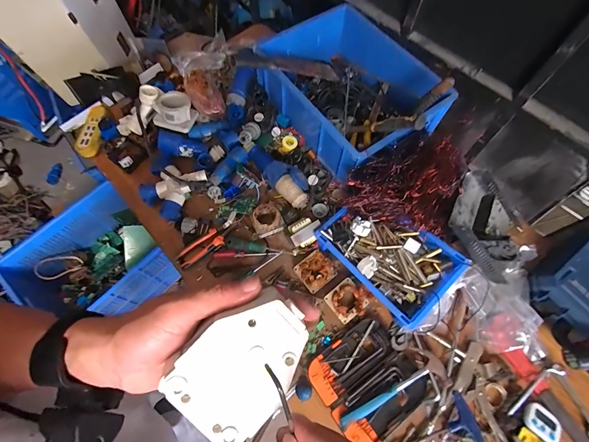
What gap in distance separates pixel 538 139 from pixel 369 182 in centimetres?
74.1

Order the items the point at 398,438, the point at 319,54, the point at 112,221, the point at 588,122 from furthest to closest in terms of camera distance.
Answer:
the point at 112,221 > the point at 319,54 > the point at 588,122 > the point at 398,438

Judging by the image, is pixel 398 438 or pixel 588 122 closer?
pixel 398 438

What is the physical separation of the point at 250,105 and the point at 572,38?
0.782m

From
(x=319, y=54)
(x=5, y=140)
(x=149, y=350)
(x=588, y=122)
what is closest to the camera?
(x=149, y=350)

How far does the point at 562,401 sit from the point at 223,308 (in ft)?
2.926

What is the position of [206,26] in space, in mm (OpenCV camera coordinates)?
(-503, -1117, 1714)

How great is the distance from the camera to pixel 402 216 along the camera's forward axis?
0.742 m

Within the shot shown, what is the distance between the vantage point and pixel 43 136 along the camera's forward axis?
1701 millimetres

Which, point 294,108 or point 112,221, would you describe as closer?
point 294,108

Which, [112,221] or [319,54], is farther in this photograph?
[112,221]

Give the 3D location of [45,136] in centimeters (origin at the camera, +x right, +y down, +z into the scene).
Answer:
(-141.5, -48.3, 169.8)

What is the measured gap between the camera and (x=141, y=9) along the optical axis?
61.16 inches

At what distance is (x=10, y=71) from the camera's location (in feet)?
4.520

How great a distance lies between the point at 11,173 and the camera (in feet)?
5.444

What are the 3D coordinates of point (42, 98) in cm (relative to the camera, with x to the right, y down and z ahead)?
(-124.6, -60.6, 147.3)

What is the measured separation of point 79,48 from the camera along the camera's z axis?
121.1cm

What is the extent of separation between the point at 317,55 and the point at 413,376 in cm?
99.8

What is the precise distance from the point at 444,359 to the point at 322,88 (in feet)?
2.690

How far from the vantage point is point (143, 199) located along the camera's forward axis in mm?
843

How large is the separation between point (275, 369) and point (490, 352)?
0.748m

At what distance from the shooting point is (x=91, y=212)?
4.436 ft

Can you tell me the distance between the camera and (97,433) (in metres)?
0.210
